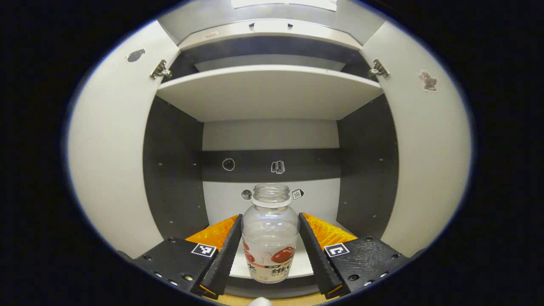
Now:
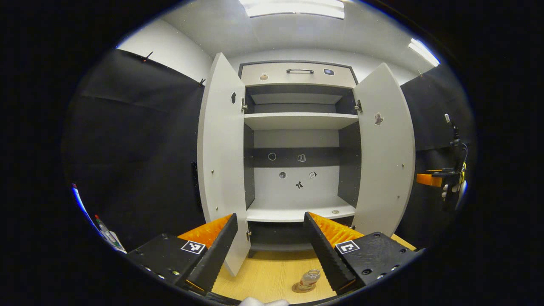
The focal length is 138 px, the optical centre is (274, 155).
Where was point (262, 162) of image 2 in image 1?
[214, 173]
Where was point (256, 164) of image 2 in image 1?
[204, 176]
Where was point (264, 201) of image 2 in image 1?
hidden
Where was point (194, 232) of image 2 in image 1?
on the gripper
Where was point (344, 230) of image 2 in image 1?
on the gripper
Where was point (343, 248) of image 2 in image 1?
on the gripper
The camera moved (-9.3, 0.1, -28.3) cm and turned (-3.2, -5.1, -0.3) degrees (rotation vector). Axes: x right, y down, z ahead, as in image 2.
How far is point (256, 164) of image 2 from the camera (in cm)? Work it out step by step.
Match in image 1: (204, 176)
Lens distortion: too large to triangulate
Depth ≈ 71.2 cm
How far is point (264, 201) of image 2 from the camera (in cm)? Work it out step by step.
Match in image 1: hidden, so can't triangulate
Depth ≈ 67.1 cm
